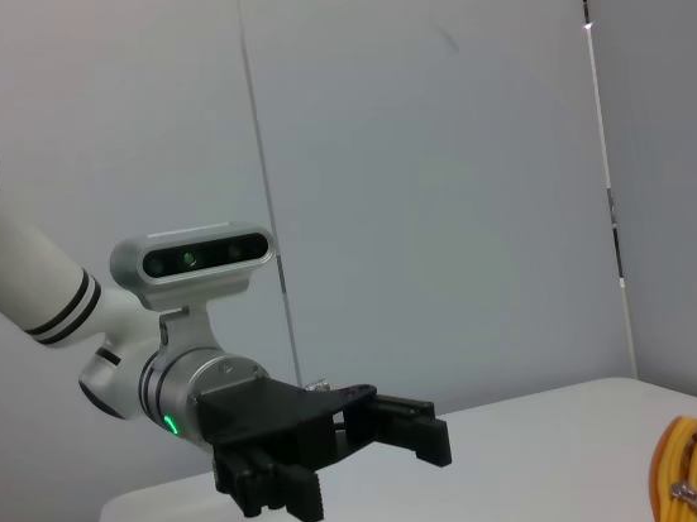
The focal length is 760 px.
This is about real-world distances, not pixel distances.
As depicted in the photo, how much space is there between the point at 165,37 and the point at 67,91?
0.113 meters

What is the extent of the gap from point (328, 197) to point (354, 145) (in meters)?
0.065

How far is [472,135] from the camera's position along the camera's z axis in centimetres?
88.7

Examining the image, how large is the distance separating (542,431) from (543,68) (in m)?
0.418

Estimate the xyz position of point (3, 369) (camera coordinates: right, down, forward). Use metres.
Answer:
(-0.349, 0.110, 0.781)

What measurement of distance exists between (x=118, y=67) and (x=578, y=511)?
60.1 cm

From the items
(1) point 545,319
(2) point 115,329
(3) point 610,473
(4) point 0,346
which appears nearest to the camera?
(2) point 115,329

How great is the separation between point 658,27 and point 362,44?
305 millimetres

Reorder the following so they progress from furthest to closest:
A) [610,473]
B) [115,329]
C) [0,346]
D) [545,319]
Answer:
1. [545,319]
2. [0,346]
3. [610,473]
4. [115,329]

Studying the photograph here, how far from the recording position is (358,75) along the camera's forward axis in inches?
33.46

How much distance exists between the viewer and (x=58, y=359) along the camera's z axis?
2.597 ft

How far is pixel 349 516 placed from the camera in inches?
25.08

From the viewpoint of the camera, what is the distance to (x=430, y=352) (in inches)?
35.05

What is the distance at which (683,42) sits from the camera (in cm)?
75.4

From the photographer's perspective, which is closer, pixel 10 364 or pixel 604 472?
pixel 604 472

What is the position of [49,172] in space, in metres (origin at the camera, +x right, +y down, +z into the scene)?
(-0.302, -0.090, 0.781)

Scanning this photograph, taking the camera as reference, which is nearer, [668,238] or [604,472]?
[604,472]

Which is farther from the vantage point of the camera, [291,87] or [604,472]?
[291,87]

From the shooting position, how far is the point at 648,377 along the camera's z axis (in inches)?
36.35

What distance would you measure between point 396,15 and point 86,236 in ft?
1.354

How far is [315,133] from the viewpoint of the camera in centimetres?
84.1

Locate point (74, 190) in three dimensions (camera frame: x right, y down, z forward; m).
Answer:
(-0.280, -0.072, 0.787)

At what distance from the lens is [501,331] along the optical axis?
90.9 centimetres
